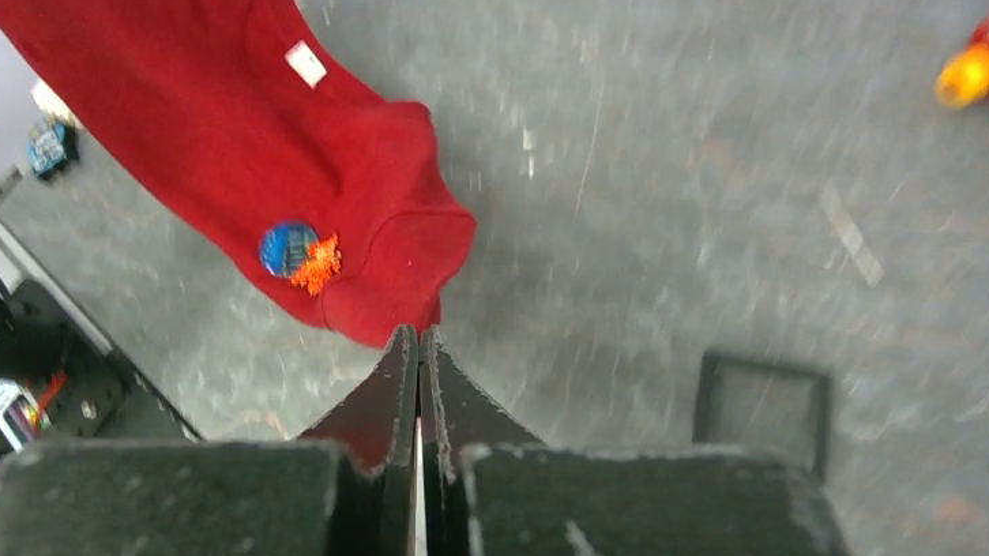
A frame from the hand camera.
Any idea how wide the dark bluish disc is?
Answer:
1.3 inches
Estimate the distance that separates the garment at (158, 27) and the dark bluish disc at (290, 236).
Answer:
6.5 inches
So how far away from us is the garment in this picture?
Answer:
15.4 inches
